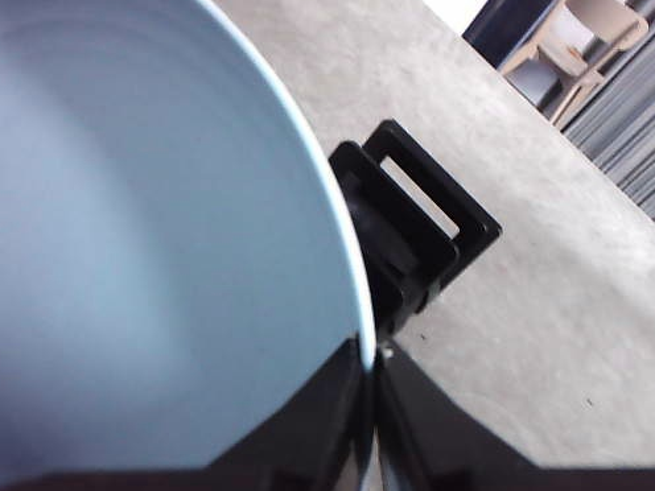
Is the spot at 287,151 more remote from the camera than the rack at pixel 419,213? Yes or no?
No
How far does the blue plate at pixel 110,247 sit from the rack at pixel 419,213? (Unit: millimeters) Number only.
248
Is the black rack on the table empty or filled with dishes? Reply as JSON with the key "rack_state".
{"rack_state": "empty"}
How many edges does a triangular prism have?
A triangular prism has nine edges.
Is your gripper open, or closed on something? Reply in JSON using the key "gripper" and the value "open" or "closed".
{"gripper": "closed"}
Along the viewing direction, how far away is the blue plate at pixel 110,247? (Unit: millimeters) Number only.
179
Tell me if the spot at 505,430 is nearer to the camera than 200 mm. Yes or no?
No
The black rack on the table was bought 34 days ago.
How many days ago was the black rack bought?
The black rack was bought 34 days ago.
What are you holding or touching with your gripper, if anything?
I'm holding a light blue plate by its edge.
